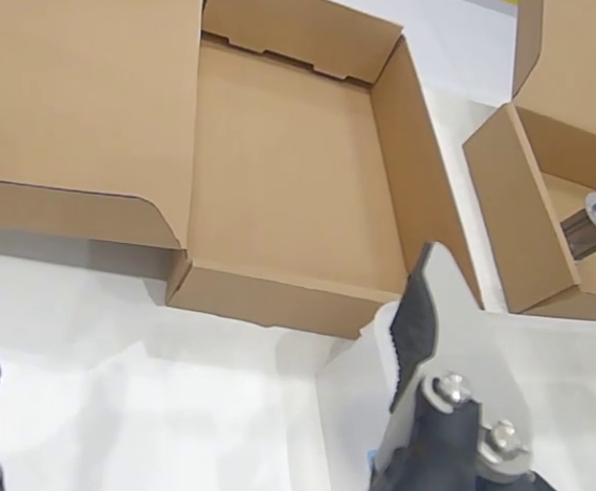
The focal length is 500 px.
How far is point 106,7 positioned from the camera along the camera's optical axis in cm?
38.1

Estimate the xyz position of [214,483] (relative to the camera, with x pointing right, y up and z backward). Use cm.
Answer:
(-4.9, -14.3, -30.0)

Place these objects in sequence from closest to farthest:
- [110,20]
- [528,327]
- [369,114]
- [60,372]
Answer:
1. [60,372]
2. [110,20]
3. [528,327]
4. [369,114]

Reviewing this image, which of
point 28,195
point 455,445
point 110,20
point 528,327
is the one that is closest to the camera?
point 455,445

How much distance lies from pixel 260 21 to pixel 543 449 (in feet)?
1.465

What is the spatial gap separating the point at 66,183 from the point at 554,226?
398 millimetres

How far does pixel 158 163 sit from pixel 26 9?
18.8cm

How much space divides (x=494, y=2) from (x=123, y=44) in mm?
2560

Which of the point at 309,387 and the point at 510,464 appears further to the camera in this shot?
the point at 309,387

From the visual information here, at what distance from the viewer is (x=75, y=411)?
0.913ft

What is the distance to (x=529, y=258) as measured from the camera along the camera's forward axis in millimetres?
492

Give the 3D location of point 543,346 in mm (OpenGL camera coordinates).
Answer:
(207, -87, -493)

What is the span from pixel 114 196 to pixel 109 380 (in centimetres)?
12.7

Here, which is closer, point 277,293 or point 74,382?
point 74,382

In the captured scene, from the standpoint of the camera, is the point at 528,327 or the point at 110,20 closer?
the point at 110,20

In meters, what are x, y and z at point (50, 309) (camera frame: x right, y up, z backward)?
(-0.155, -0.042, -0.297)

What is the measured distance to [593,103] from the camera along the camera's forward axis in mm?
582

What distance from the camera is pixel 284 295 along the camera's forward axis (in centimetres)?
33.3

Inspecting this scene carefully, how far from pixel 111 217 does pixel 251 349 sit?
0.151 m

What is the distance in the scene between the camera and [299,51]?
0.537 meters

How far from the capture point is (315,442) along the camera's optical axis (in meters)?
0.345

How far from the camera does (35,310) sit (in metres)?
0.292

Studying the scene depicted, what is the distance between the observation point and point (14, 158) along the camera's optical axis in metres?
0.283
